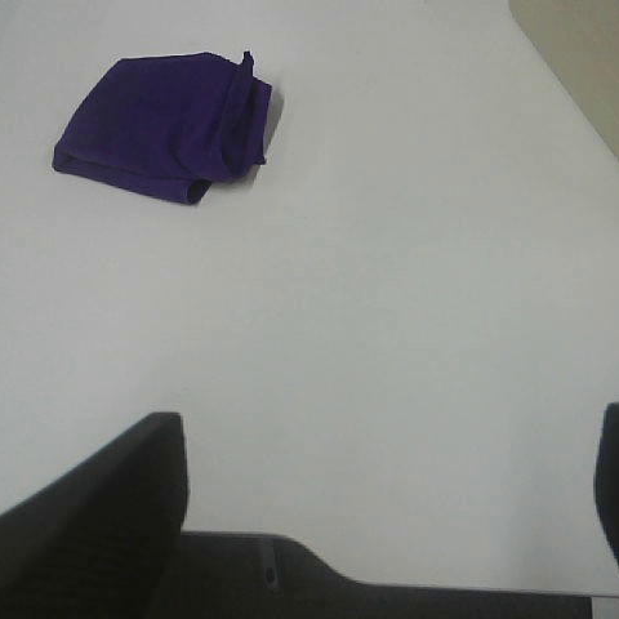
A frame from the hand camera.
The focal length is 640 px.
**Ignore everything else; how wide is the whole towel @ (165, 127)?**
0.183 m.

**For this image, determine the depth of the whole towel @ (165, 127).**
0.555 m.

